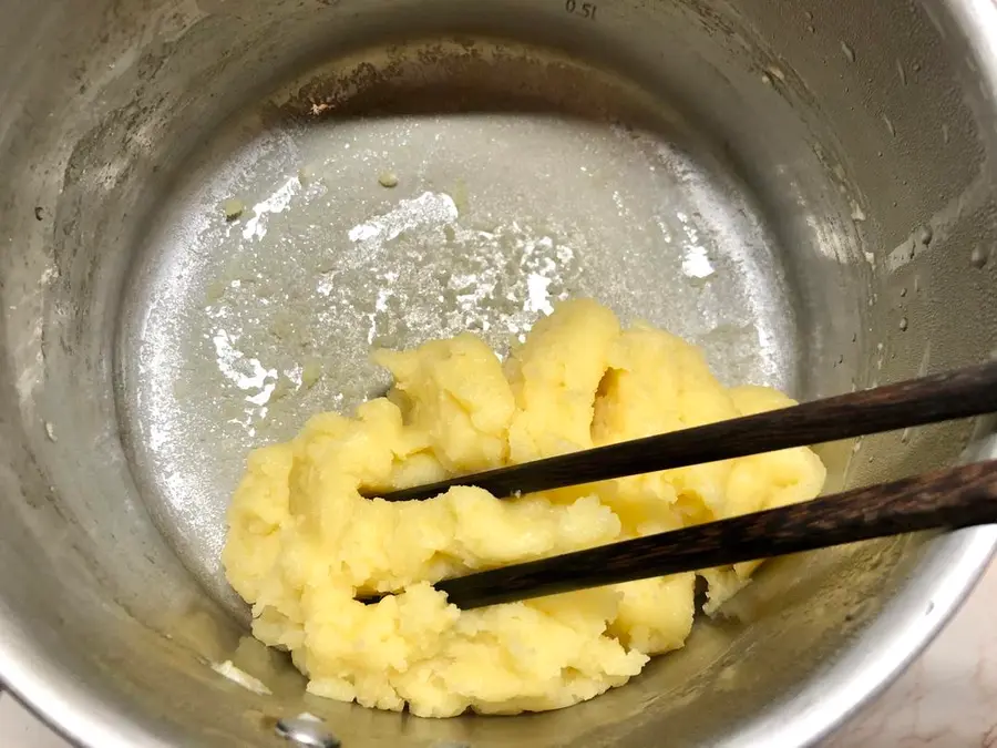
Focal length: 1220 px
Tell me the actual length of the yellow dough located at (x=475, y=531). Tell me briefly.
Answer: About 0.112 m, I think.
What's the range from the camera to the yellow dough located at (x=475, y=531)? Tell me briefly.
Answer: 0.226 m or so.
